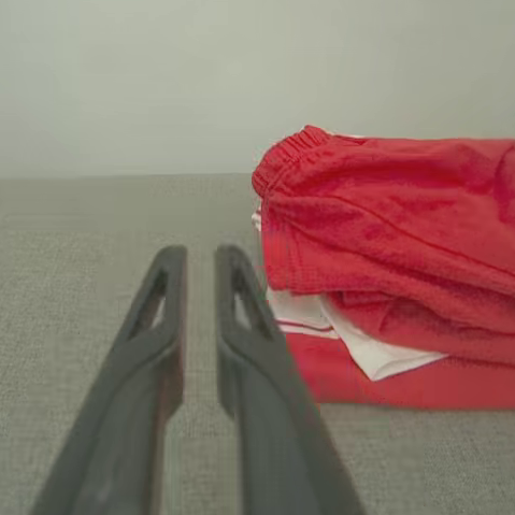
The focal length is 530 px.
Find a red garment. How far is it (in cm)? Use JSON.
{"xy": [411, 225], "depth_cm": 25.3}
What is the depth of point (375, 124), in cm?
60.8
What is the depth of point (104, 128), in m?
0.608
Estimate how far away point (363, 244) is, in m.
0.252
